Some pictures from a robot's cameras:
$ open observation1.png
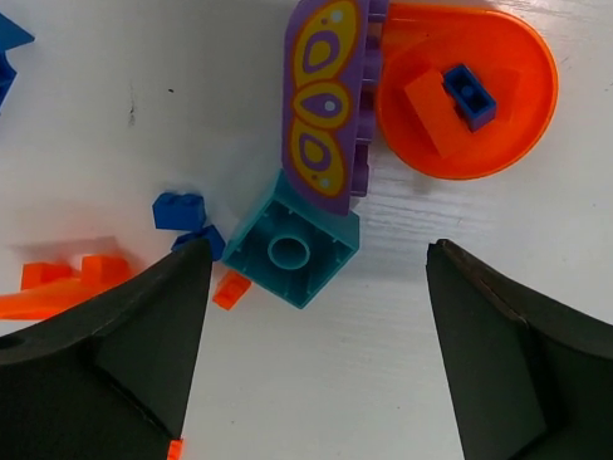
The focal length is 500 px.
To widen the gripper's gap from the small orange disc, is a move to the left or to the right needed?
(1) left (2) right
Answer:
(1) left
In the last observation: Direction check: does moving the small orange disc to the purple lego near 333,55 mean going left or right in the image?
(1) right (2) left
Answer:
(2) left
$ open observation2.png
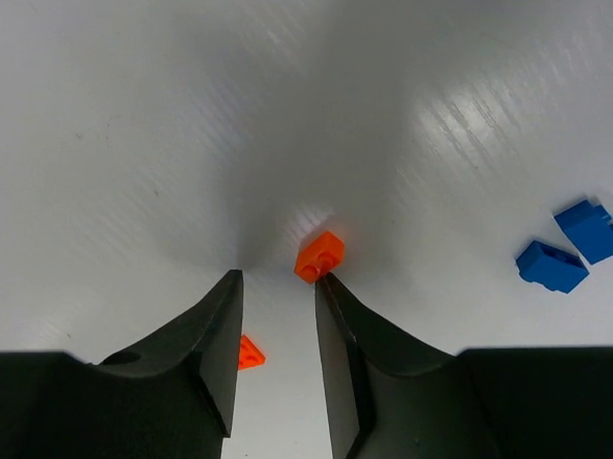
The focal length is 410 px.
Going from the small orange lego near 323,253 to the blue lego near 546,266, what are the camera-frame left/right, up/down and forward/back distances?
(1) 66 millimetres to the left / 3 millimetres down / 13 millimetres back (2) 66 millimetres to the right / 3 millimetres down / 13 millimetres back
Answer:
(2) 66 millimetres to the right / 3 millimetres down / 13 millimetres back
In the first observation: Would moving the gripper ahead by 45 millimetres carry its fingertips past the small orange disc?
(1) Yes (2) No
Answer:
(1) Yes
